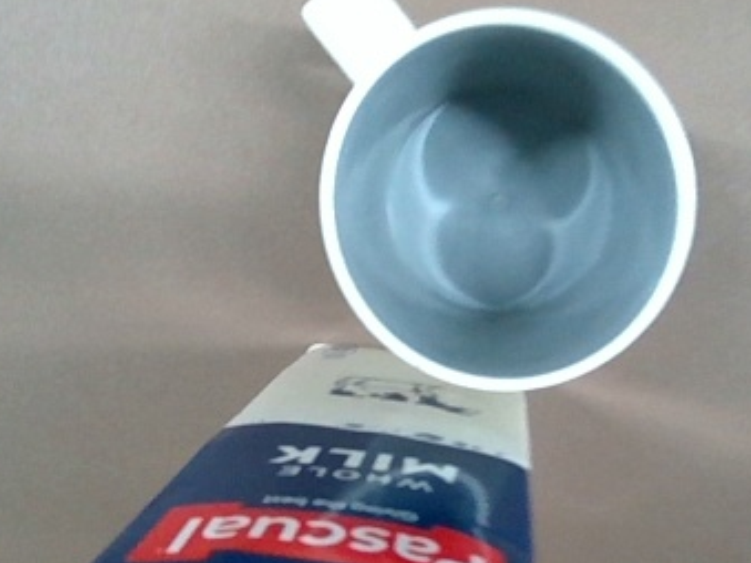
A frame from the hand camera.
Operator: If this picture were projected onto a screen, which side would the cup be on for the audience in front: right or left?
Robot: right
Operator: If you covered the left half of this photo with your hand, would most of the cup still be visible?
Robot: yes
